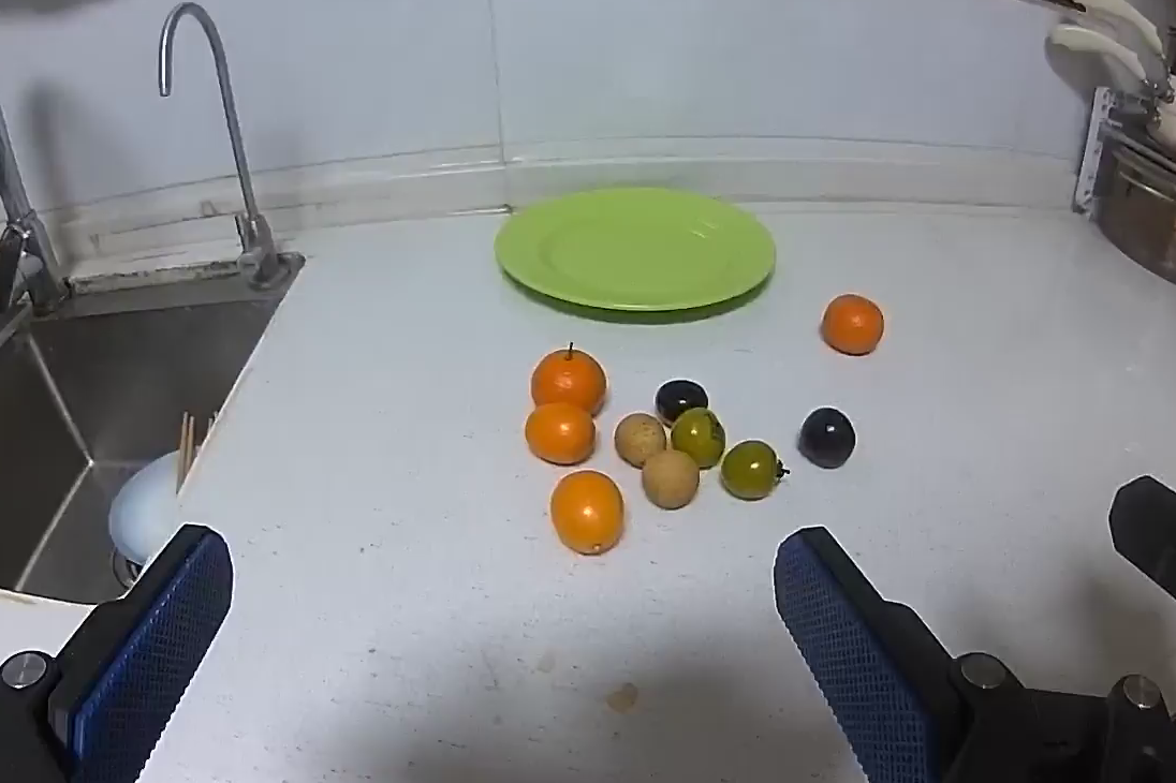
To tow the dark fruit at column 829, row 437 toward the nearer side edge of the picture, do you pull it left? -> no
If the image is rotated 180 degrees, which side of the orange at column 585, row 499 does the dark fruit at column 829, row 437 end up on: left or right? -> left
